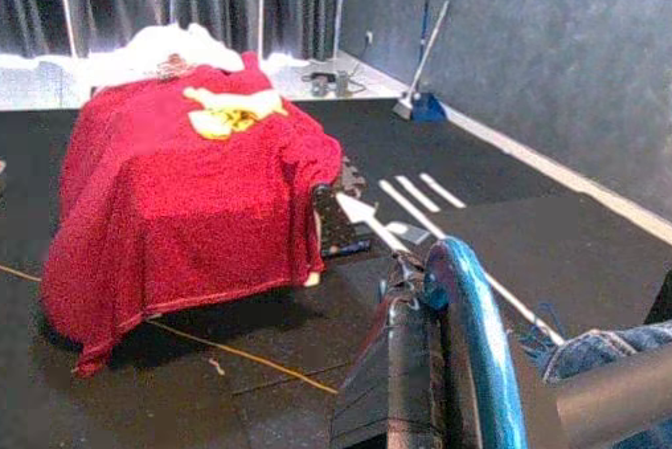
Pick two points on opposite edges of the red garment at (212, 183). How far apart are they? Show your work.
True span ≈ 69.8 cm
Endpoints: (47, 254), (326, 135)
Span in pixels = √((326 - 47)² + (254 - 135)²) = 303 px
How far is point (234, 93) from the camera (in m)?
1.374
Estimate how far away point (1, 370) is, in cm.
113.1
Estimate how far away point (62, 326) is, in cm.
116.7
